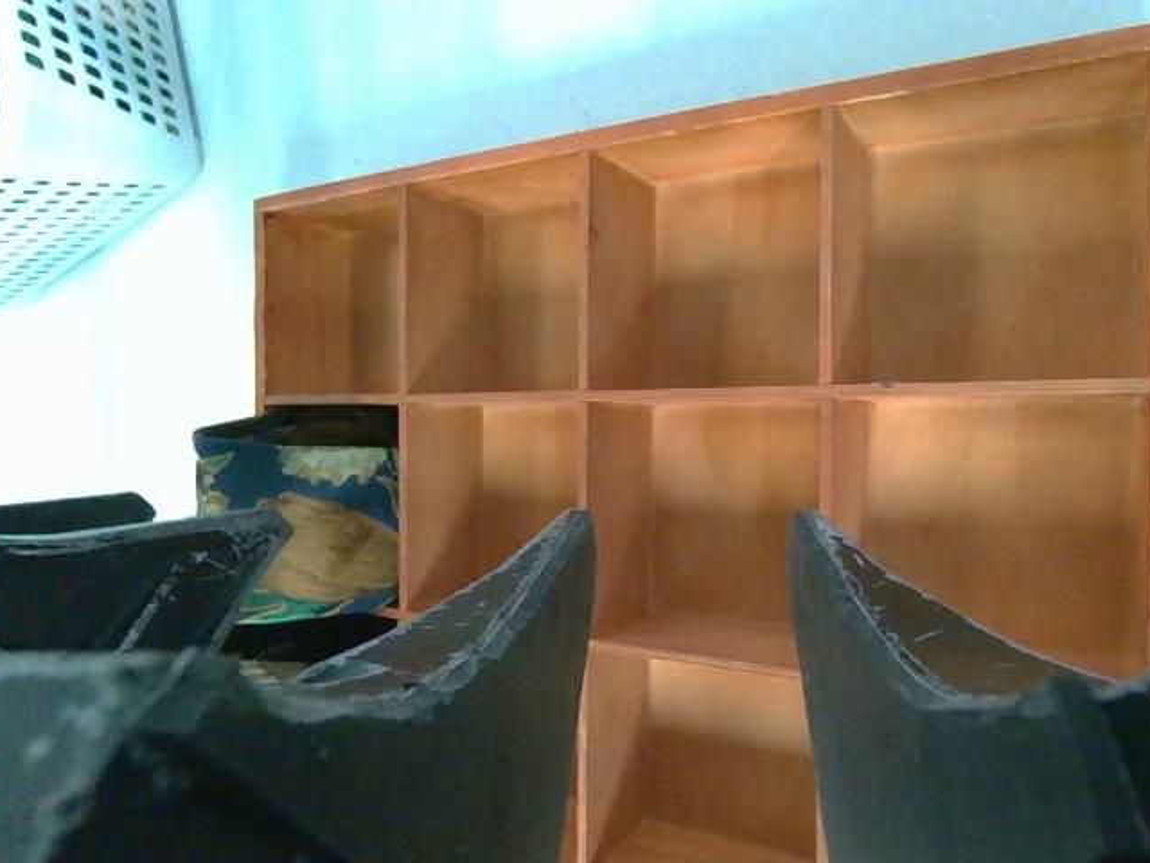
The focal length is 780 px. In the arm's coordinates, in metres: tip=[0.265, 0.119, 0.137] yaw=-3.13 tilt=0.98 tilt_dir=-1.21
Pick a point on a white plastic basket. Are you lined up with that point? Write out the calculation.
White plastic basket: at (94, 151)
Spot straight below the gripper: (855, 489)
Error right in the image ~ -0.345 m
Error up in the image ~ 0.156 m
Image right, in the arm's axes = (cos(yaw), sin(yaw)) = (cos(-3.13), sin(-3.13)) = (-1.000, -0.012)
Image up, in the arm's axes = (-sin(yaw), cos(yaw)) = (0.012, -1.000)
Move = error right * image right + error up * image up = -0.345 * (-1.000, -0.012) + 0.156 * (0.012, -1.000) = (0.347, -0.152) m
Target = tip + move = (0.265, 0.119) + (0.347, -0.152) = (0.612, -0.033) m
Distance to move = sqrt(0.347**2 + (-0.152)**2) = 0.379 m
Lined up (within 0.02 m)? 0.379 >= 0.02, so no
